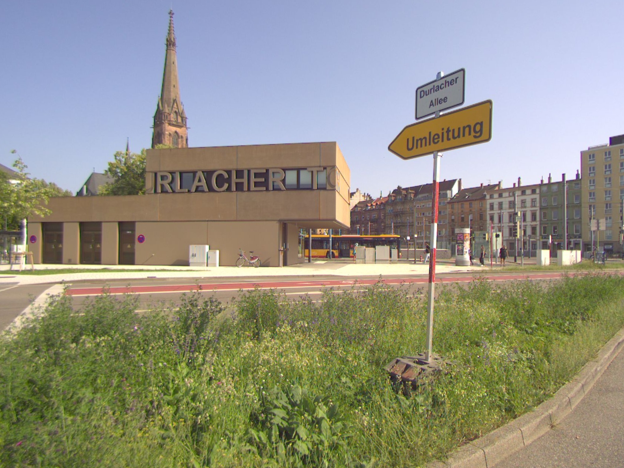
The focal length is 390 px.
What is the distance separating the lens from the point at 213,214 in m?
25.3

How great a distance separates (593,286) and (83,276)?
16412 millimetres

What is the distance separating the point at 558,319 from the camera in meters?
6.30

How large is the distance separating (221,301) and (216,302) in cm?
21

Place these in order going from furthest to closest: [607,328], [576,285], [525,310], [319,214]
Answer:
[319,214], [576,285], [525,310], [607,328]

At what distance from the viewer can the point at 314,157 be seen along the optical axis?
79.2 ft

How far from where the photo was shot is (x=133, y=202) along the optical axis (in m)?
26.4

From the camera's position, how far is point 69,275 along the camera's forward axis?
50.2 ft

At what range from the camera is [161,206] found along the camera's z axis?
2603 cm

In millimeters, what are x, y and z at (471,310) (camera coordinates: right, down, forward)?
(2795, 1284, 6699)

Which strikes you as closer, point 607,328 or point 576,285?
point 607,328

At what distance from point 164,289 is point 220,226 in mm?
13885

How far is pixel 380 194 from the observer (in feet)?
13.4

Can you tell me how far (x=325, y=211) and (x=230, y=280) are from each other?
11.1 metres

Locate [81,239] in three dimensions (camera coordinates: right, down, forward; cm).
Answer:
(-1594, 39, 2739)

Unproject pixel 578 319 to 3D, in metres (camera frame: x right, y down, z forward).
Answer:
(4.61, 1.41, 6.56)

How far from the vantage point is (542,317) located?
6.65 m

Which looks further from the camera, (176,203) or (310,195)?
(176,203)

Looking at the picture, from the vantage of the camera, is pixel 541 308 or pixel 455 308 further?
pixel 541 308

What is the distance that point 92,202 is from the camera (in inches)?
1062

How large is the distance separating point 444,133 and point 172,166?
2489cm

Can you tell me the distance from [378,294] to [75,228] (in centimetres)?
2723

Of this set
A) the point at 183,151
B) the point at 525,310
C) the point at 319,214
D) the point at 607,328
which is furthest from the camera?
the point at 183,151
